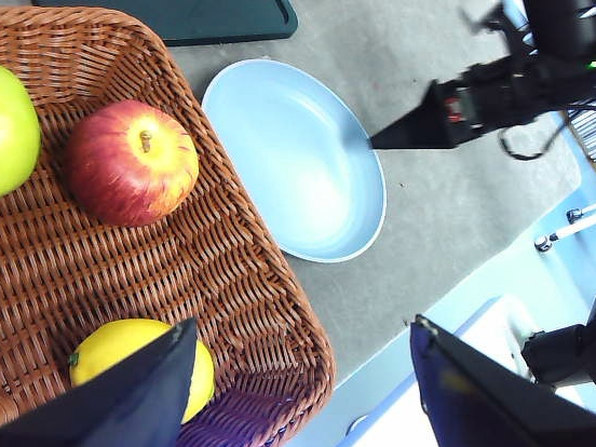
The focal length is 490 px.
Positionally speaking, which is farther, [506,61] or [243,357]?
[506,61]

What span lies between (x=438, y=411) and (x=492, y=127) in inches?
14.93

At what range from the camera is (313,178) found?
1.549 feet

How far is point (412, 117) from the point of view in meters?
0.461

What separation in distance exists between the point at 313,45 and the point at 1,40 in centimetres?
34.2

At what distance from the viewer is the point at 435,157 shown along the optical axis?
0.619 metres

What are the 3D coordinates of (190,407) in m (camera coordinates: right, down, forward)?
(-0.057, 0.097, 0.259)

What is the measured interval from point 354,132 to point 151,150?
0.266 metres

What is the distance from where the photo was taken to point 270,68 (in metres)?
0.463

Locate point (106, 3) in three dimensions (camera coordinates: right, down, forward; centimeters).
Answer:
(-15.4, -17.7, 40.3)

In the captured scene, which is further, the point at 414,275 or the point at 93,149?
the point at 414,275

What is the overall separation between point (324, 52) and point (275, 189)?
0.216 meters

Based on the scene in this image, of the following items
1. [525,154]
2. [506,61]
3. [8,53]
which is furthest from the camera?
[525,154]

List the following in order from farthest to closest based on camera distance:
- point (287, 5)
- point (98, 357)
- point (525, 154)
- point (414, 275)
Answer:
point (525, 154), point (287, 5), point (414, 275), point (98, 357)

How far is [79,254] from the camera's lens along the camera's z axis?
30.6 centimetres

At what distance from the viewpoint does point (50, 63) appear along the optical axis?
32.0 centimetres

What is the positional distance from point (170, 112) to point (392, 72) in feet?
1.245

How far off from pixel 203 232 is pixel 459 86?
25.3cm

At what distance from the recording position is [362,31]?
0.632 metres

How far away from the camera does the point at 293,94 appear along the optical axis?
1.597ft

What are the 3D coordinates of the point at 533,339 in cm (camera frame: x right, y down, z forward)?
(27.1, 13.4, 56.0)

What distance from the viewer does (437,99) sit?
43.4 centimetres

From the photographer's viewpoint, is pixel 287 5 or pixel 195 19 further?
pixel 287 5
